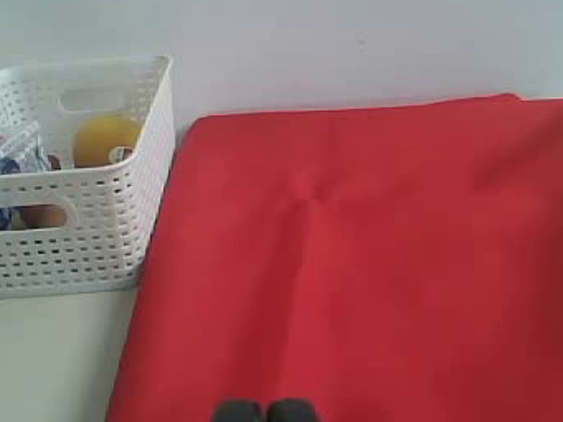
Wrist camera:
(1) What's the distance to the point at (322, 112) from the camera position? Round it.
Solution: Judging by eye, the point at (322, 112) is 68 cm from the camera.
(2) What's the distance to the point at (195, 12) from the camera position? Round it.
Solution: Judging by eye, the point at (195, 12) is 65 cm from the camera.
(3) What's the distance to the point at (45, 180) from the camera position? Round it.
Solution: Judging by eye, the point at (45, 180) is 47 cm from the camera.
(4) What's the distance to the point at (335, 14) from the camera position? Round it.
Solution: Judging by eye, the point at (335, 14) is 66 cm from the camera.
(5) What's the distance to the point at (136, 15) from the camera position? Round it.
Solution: Judging by eye, the point at (136, 15) is 65 cm from the camera.
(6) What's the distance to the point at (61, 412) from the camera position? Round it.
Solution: Judging by eye, the point at (61, 412) is 41 cm from the camera.
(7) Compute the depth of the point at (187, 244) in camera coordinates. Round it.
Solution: From the lens, the point at (187, 244) is about 51 cm away.
